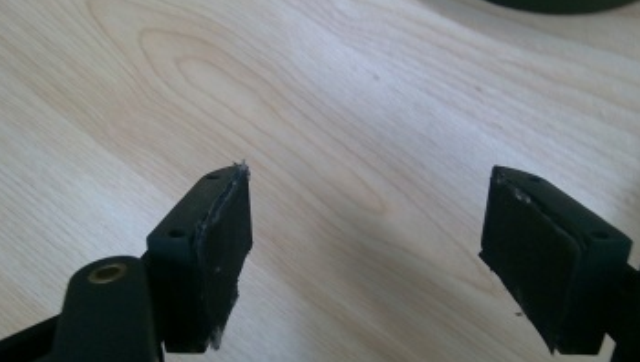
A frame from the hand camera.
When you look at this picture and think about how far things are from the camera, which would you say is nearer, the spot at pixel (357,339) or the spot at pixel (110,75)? the spot at pixel (357,339)
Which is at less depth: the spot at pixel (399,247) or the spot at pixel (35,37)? the spot at pixel (399,247)
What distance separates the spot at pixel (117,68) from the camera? 16.7 cm
